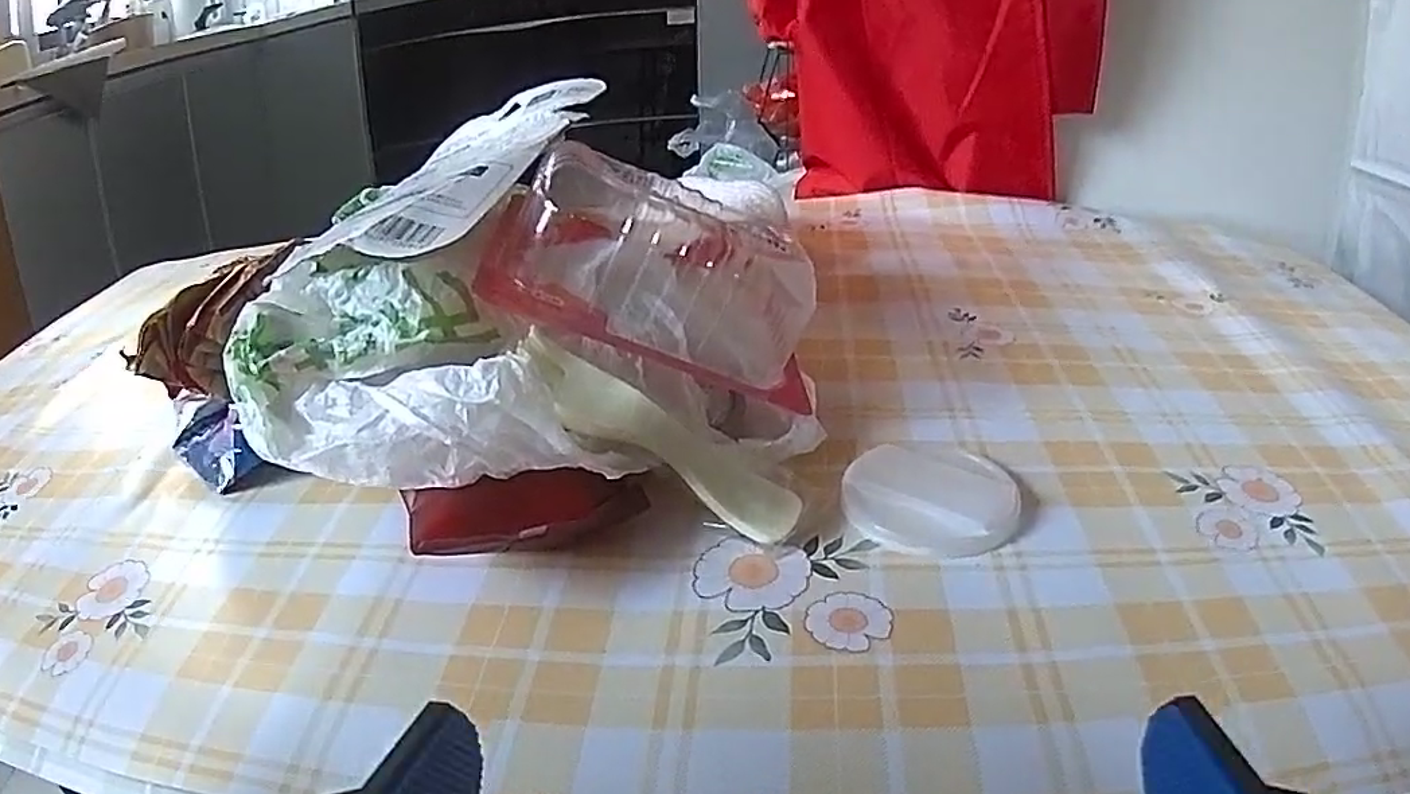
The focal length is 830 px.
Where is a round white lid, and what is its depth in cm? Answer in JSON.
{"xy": [943, 501], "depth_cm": 29.5}
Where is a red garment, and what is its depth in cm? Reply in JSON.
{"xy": [935, 10], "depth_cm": 57.8}
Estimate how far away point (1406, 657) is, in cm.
23.1
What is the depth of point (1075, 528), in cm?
29.4
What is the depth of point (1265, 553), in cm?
28.0
